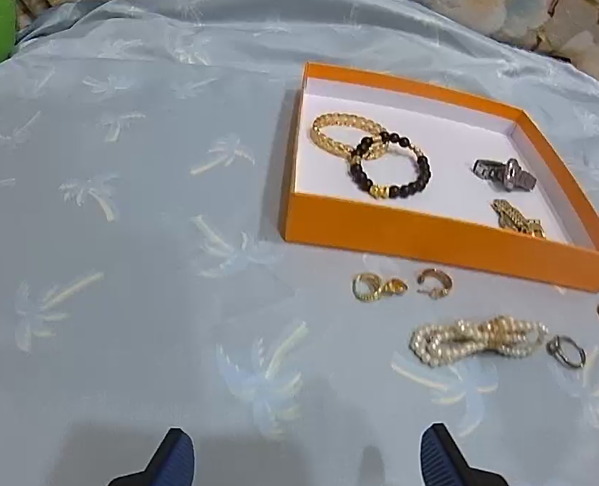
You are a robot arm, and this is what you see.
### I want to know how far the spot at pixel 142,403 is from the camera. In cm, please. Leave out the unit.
15.2

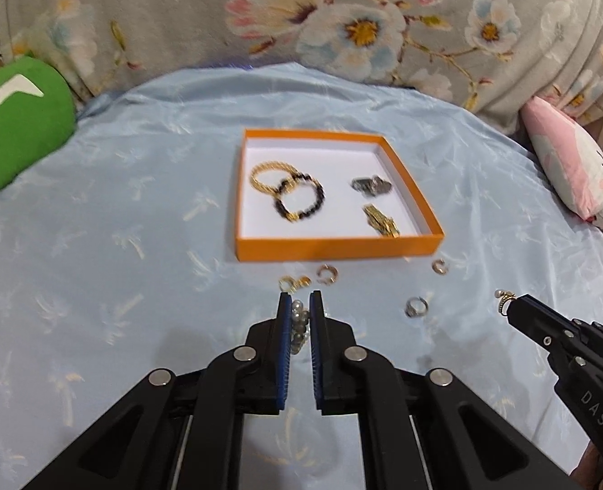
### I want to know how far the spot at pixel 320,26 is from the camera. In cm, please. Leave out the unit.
40.0

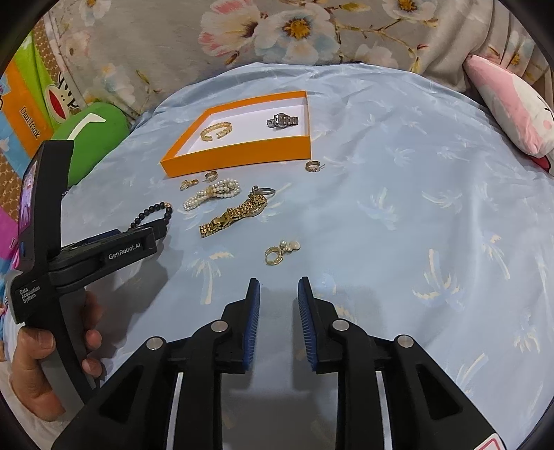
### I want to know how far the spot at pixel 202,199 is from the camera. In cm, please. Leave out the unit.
22.2

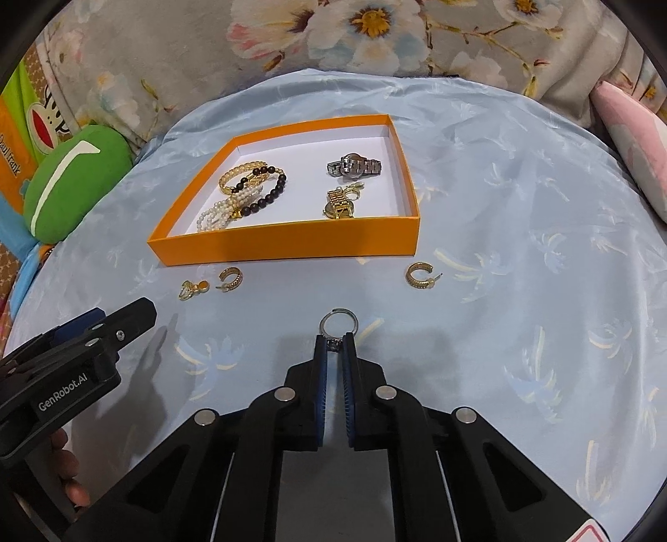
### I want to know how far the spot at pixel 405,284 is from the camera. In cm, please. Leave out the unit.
14.7

